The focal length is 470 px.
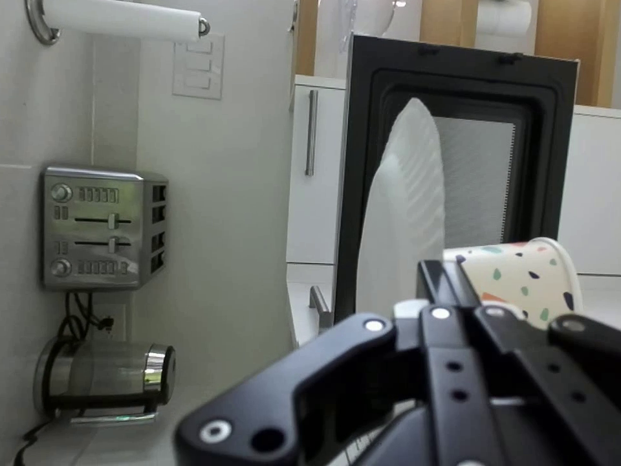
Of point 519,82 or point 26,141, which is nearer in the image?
point 519,82

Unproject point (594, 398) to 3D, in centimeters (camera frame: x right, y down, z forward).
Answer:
(5.2, 3.0, 8.3)

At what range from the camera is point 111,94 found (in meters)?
1.244

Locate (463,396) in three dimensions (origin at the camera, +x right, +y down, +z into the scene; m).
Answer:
(0.028, 0.030, 0.086)

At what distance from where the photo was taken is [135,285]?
3.293ft

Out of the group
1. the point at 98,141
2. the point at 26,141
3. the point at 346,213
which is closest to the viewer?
the point at 346,213

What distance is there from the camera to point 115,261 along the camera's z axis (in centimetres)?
99.2

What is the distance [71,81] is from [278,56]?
498 mm

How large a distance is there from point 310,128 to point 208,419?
0.909 metres

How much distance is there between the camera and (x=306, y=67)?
0.987 metres

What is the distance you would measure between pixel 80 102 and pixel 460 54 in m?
0.960

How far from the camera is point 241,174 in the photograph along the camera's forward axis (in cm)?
129.1

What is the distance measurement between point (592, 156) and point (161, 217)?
1.015 m

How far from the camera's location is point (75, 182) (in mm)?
971

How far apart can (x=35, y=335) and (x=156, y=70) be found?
69.2 centimetres

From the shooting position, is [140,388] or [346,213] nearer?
[346,213]

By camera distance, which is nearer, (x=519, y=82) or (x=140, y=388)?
(x=519, y=82)

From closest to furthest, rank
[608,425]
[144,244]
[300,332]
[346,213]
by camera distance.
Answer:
[608,425], [346,213], [300,332], [144,244]

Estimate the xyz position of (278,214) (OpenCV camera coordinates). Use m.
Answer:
(-0.085, -0.050, 1.307)

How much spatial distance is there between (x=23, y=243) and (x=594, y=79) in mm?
1265

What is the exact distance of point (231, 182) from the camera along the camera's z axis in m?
1.290

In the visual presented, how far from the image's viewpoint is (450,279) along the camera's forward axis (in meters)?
0.146

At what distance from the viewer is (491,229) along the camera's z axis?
54.5 centimetres
